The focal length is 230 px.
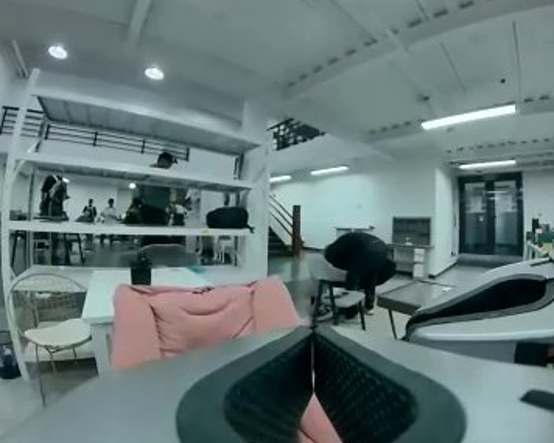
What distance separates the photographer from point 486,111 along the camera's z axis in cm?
196.7

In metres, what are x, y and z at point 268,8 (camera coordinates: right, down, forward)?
(-0.143, -1.859, 1.624)

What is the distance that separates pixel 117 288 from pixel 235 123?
277.2 cm

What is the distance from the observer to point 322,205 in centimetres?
563.6

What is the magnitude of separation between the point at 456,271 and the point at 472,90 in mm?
4022

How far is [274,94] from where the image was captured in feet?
9.50

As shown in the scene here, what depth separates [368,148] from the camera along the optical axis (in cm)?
421.1

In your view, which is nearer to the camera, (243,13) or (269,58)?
(243,13)

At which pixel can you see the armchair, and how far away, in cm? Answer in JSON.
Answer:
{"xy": [199, 316], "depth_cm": 81.1}

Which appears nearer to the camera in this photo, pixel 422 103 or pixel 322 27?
pixel 322 27

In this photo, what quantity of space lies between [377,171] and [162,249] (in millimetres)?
4562

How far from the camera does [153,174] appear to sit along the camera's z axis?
1654 mm

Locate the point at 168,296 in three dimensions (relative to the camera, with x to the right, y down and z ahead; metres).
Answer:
(-0.387, 0.265, 0.806)

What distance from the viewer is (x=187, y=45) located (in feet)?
7.08

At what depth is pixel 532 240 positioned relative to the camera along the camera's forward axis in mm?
3571

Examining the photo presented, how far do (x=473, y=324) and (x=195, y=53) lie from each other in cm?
309.3

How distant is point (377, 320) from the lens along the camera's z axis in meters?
2.60
